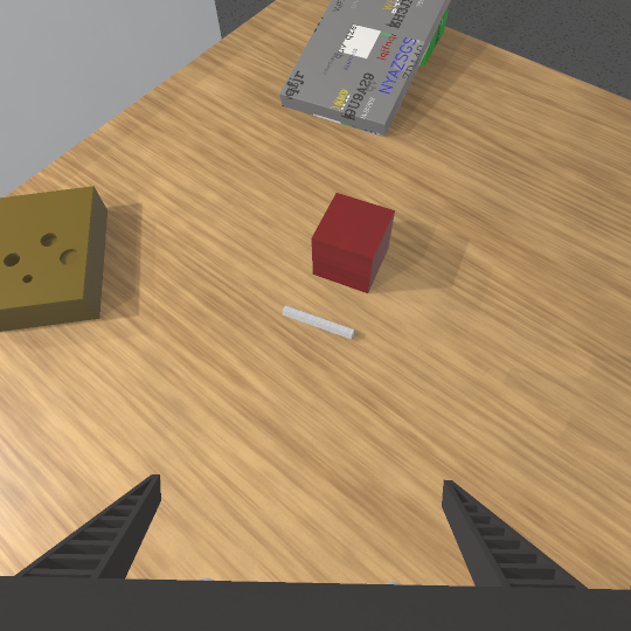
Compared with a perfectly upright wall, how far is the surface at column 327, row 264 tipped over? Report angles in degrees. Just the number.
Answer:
0
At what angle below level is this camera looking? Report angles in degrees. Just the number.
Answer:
61
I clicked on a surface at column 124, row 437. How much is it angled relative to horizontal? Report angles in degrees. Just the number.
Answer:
0
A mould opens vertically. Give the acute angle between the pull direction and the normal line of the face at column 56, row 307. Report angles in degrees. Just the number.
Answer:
89
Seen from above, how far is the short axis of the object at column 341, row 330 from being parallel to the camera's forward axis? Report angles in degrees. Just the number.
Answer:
22
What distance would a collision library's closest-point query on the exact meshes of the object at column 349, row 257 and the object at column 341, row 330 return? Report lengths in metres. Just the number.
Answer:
0.04
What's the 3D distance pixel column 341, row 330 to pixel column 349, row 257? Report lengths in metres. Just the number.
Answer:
0.05
